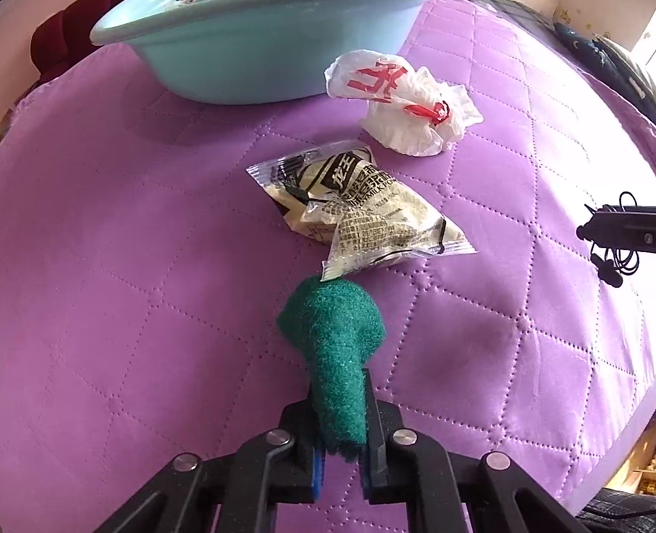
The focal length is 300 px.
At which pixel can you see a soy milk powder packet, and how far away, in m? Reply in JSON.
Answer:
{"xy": [357, 206], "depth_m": 0.129}

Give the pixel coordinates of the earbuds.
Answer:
[610, 267]

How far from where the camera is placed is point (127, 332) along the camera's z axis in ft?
0.419

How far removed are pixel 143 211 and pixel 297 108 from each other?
0.119 m

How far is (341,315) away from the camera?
10.2 cm

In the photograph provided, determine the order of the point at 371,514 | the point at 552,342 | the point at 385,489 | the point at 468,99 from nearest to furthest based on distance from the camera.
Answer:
the point at 385,489
the point at 371,514
the point at 552,342
the point at 468,99

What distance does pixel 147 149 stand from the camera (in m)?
0.174

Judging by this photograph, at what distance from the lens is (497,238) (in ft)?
0.486

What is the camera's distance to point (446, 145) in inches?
6.15

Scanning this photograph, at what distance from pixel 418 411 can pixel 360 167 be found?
11.3 centimetres

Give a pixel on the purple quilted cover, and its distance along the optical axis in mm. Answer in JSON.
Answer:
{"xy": [97, 255], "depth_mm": 143}

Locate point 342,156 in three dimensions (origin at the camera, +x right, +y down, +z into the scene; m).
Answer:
(0.007, -0.053, 0.139)

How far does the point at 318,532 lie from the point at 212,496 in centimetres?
7.1

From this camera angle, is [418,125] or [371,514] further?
[418,125]

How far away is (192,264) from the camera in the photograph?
0.467ft

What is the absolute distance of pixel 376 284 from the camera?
0.459 ft

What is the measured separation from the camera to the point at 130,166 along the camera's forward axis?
0.169m

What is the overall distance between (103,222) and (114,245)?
24mm

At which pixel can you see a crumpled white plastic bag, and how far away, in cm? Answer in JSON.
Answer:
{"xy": [402, 104], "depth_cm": 13.3}

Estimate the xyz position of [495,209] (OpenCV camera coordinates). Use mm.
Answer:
(96, -36, 155)

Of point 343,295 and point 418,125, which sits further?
point 418,125
